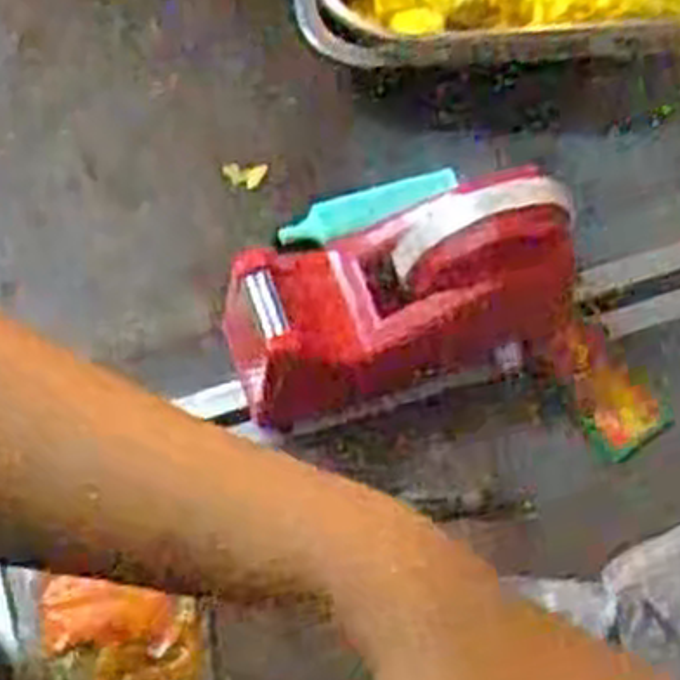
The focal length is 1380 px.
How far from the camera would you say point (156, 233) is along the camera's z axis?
2.377 ft

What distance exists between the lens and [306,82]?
0.70m

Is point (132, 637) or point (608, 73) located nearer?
point (132, 637)

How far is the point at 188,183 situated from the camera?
28.32 inches

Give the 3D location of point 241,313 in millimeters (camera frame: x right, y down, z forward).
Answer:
(-45, -12, 629)

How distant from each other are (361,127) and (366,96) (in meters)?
0.02

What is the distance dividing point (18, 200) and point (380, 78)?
0.20m

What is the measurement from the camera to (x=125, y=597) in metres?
0.63

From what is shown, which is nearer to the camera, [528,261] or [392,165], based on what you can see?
[528,261]

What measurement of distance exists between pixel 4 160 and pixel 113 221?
6.5 centimetres

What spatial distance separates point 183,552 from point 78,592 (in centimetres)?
23.7

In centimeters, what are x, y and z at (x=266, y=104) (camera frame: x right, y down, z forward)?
(-3.8, -12.2, 70.8)

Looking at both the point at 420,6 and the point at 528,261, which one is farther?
the point at 420,6

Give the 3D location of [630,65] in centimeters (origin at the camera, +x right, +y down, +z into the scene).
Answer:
(14.8, -14.0, 69.0)

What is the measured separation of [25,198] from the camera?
2.370 feet

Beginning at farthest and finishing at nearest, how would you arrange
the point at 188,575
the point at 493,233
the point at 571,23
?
the point at 571,23
the point at 493,233
the point at 188,575

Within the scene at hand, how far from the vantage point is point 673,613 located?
608 mm

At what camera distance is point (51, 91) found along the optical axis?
2.353ft

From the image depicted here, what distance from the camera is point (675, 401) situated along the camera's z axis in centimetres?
67.3

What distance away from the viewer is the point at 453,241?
0.60m

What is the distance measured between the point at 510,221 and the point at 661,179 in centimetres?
14.3

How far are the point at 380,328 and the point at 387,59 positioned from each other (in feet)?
0.51

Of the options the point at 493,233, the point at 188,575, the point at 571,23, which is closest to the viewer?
the point at 188,575
